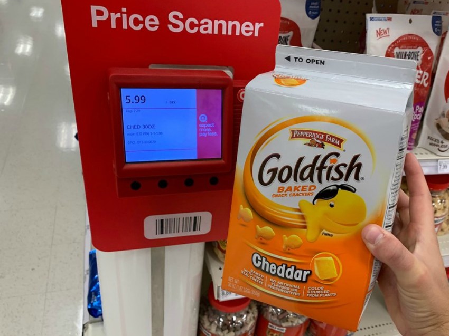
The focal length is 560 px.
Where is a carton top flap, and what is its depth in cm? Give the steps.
Pixel: (340, 78)
Edges: (252, 80), (413, 85)
Span in pixels = √((413 − 252)² + (85 − 80)²) = 161 px
Actual span ≈ 16.0 cm
Depth = focal length × actual span ÷ span in pixels = 560 × 16.0 ÷ 161 = 55.7 cm
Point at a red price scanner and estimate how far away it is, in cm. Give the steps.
Pixel: (172, 130)
Edges: (161, 68), (181, 192)
Span in pixels = √((181 − 161)² + (192 − 68)²) = 126 px
Actual span ≈ 12.4 cm
Depth = focal length × actual span ÷ span in pixels = 560 × 12.4 ÷ 126 = 55.1 cm
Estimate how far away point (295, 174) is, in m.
0.54
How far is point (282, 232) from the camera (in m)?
0.55
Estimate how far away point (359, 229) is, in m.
0.54
